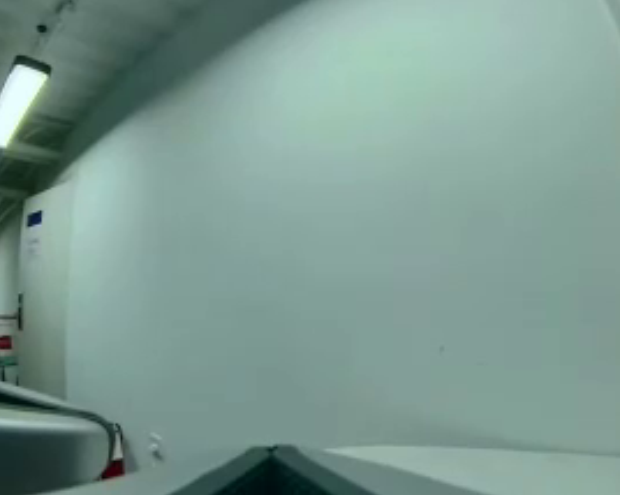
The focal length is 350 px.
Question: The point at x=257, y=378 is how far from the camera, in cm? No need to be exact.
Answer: I'd estimate 104 cm.

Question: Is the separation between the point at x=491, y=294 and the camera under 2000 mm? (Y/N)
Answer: Y

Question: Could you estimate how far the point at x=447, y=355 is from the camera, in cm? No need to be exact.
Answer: The camera is 74 cm from the point at x=447, y=355.

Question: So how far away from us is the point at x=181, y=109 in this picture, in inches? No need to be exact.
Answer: About 58 in.

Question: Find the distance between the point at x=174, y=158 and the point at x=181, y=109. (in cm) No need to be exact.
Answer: Looks like 23 cm.

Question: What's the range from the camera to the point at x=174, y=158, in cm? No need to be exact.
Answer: The depth is 145 cm.

